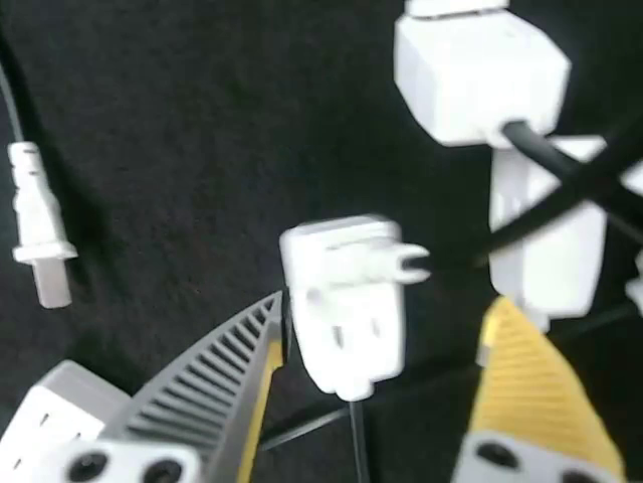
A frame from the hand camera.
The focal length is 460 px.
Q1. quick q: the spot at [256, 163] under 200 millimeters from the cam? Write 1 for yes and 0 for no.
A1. 1

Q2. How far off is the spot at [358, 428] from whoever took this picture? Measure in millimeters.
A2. 163

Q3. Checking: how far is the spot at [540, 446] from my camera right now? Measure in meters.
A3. 0.075

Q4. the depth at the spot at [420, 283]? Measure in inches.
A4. 6.0

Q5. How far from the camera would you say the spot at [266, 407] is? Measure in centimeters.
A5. 16.3

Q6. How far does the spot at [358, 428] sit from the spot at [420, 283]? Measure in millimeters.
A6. 57

